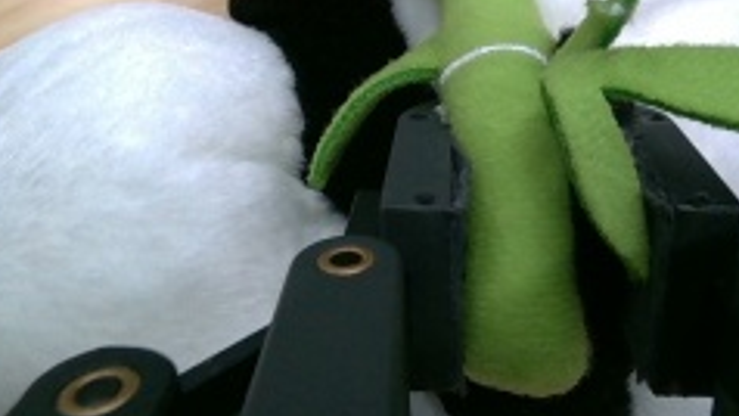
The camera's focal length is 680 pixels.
Q1. What's the depth to point (728, 212)?
A1. about 2.8 inches

Q2. Let me know the depth of point (426, 293).
A2. about 3.2 inches

Q3. Guess how far point (706, 256) is from the lens.
A3. about 2.9 inches

